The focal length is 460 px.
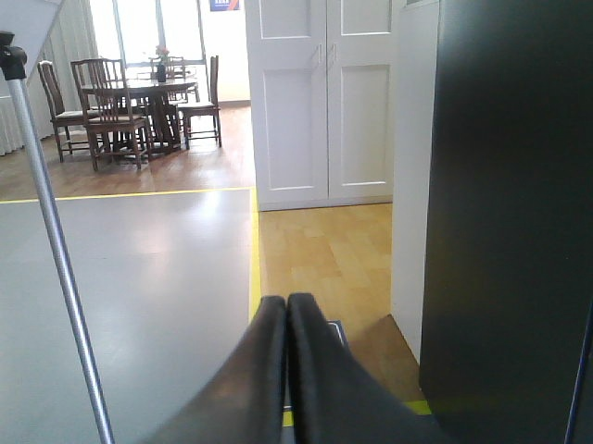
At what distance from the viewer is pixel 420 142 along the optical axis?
4.450ft

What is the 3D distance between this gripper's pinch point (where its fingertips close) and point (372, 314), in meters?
1.802

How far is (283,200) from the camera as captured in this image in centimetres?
297.4

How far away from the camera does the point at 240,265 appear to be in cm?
228.5

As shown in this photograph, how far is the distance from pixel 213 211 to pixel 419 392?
6.168ft

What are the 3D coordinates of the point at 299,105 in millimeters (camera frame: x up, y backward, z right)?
(608, -2763, 78)

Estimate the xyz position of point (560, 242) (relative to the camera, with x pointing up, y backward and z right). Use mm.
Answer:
(-51, -688, 401)

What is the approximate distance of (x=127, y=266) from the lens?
2354mm

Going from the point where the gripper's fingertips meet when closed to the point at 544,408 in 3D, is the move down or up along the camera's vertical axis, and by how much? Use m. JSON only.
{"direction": "down", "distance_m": 0.295}

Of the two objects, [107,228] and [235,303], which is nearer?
[235,303]

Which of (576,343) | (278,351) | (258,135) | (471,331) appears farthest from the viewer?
(258,135)

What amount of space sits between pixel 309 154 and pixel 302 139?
0.110 meters

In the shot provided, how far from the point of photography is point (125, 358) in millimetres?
1695

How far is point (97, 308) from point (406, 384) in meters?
1.307

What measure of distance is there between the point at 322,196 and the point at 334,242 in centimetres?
57.5

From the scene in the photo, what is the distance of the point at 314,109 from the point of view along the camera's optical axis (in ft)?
9.108

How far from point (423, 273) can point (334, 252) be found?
947 mm

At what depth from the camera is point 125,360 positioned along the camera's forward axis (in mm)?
1684

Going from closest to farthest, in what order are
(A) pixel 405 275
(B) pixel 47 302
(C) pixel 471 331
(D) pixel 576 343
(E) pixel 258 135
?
(D) pixel 576 343
(C) pixel 471 331
(A) pixel 405 275
(B) pixel 47 302
(E) pixel 258 135

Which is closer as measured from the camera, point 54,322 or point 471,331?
point 471,331

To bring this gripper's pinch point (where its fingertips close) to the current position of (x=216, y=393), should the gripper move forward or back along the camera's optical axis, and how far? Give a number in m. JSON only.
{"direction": "back", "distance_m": 0.044}

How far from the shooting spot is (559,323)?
0.706m

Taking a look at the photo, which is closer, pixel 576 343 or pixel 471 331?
pixel 576 343

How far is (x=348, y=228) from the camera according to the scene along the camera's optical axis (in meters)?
2.628

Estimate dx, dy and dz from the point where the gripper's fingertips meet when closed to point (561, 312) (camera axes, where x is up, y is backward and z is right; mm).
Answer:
(-125, -579, 408)

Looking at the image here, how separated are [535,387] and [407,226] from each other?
2.600 feet

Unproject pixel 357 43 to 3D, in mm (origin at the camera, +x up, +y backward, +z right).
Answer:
(936, -2650, 402)
